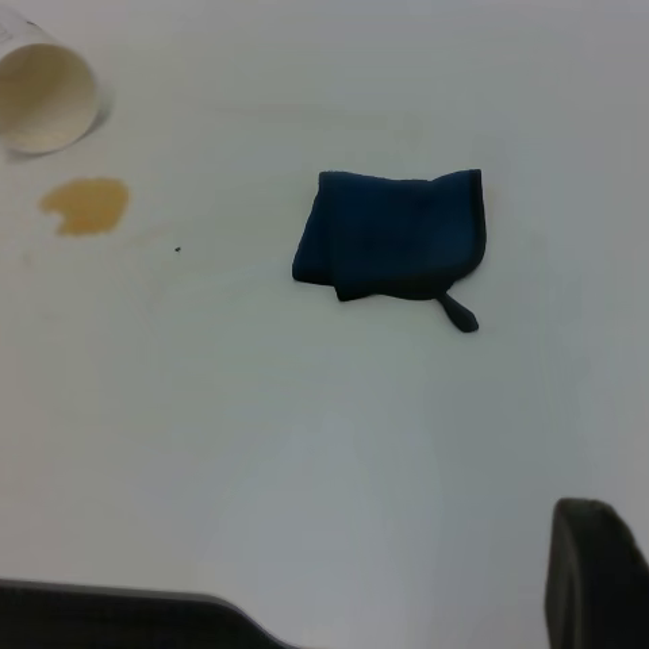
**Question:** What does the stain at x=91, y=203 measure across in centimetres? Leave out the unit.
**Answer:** 6.6

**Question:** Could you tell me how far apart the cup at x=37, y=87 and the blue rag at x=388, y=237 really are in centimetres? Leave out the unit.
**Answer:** 31.6

